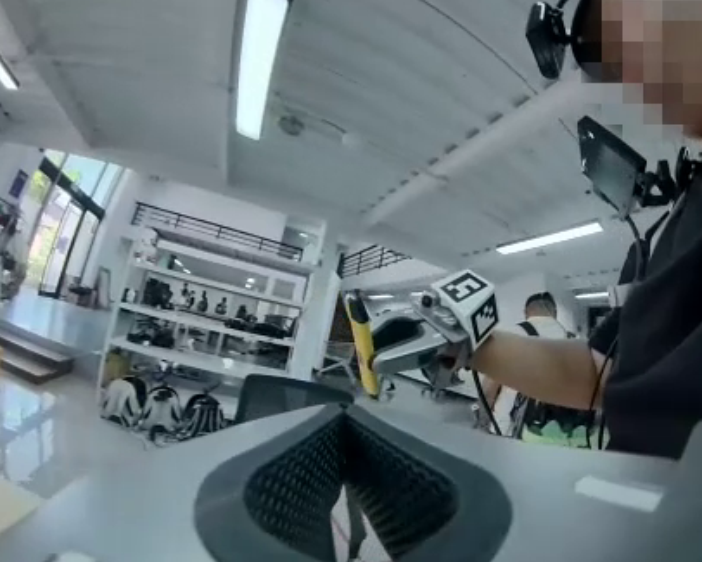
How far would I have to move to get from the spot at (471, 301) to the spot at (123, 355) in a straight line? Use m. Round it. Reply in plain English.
The distance from the spot at (471, 301) to the spot at (123, 355) is 3.1 m.

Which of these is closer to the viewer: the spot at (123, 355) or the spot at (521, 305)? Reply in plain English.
In this photo, of the spot at (123, 355) and the spot at (521, 305), the one closer to the camera is the spot at (123, 355).

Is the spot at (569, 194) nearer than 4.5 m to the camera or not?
yes

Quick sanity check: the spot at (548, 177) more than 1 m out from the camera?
yes

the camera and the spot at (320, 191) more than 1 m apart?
yes

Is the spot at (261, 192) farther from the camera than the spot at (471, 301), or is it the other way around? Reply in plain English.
Of the spot at (261, 192) and the spot at (471, 301), the camera is farther from the spot at (261, 192).

